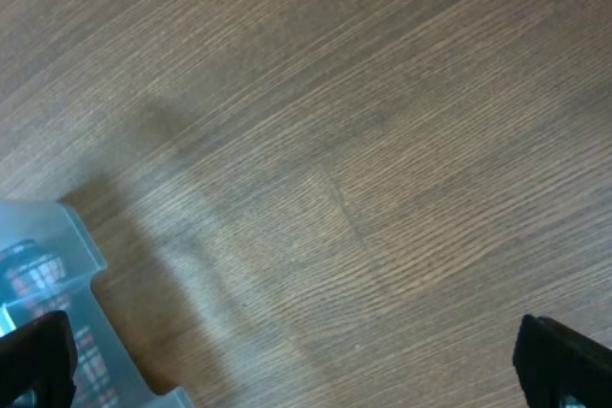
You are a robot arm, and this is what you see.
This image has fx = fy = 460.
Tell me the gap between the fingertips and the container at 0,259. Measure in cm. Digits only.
26.8
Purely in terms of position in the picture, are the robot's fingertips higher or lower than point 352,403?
higher
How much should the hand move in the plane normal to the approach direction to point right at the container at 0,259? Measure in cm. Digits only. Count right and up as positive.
[-19.1, -9.9]
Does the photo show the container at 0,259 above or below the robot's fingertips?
above
